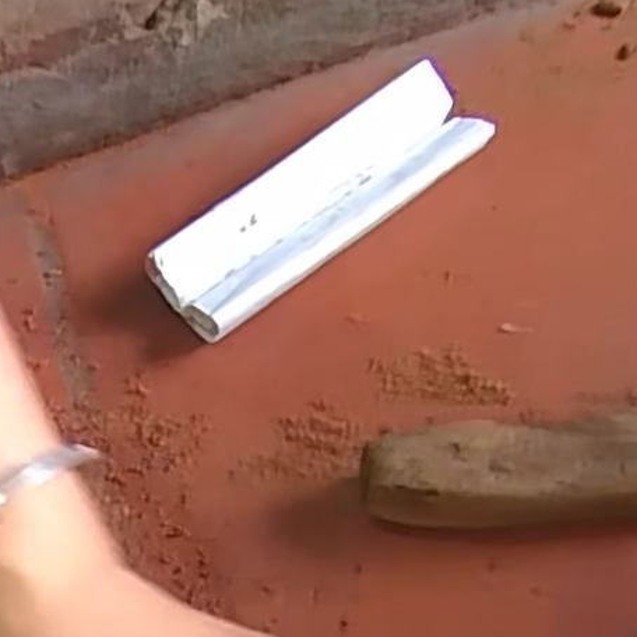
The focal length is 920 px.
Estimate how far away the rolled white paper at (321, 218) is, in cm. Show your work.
Edges: (169, 306), (453, 103)
Real size: about 21.0 cm
Apparent size = sqrt((453 - 169)^2 + (306 - 103)^2) = 349 px
Depth = focal length * real size / apparent size = 920 * 21.0 / 349 = 55.4 cm
